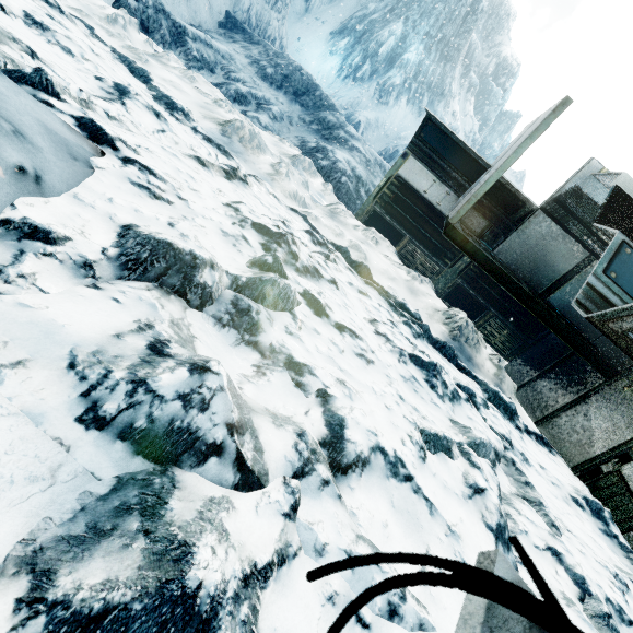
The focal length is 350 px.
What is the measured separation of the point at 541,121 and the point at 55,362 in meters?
8.08

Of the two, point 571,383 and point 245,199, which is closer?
point 245,199

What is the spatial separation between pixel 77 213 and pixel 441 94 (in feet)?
130

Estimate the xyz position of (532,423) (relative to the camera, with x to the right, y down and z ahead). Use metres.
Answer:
(5.18, 2.58, 8.27)

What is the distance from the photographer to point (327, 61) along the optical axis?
3167cm

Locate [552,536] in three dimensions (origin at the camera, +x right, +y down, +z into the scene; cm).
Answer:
(202, 188, 291)

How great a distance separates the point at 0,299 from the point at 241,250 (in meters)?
2.11

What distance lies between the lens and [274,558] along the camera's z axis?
1.16 metres

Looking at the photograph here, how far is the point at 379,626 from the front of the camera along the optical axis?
1270 millimetres

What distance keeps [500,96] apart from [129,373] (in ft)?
182

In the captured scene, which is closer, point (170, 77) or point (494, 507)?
point (494, 507)

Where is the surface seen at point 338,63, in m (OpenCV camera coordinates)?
(1.91, -22.09, 31.55)

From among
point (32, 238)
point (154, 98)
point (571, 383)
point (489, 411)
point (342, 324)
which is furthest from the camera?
point (571, 383)

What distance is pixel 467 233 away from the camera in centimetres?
824

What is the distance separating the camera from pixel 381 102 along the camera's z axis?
103 ft

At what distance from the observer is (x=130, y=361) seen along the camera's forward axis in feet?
4.55

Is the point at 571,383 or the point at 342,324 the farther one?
the point at 571,383

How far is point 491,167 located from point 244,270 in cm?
815

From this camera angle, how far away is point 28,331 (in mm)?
1311

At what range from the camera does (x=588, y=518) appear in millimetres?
4516

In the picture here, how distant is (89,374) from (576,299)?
15.4 feet

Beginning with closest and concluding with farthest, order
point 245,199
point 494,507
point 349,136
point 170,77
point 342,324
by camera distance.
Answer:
point 494,507, point 342,324, point 245,199, point 170,77, point 349,136

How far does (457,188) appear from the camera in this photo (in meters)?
10.3
